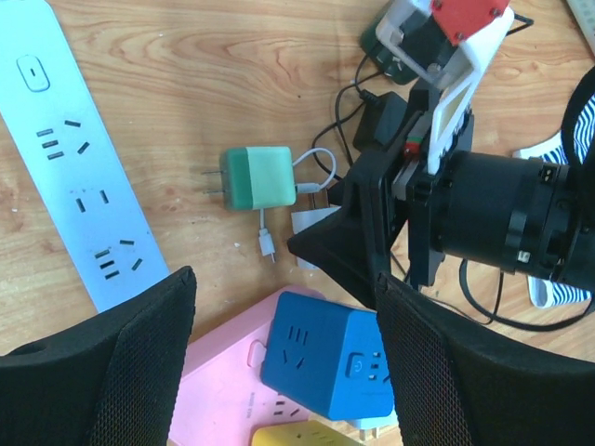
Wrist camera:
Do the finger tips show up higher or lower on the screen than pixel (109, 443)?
The finger tips are higher in the shot.
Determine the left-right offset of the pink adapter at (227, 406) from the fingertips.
Best guess: 3.3 centimeters to the left.
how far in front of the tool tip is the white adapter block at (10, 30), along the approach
12.1 centimeters more.
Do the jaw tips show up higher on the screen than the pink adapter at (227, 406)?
Yes.
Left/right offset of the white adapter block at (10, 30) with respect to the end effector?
Estimate: 14.0 centimeters to the left.
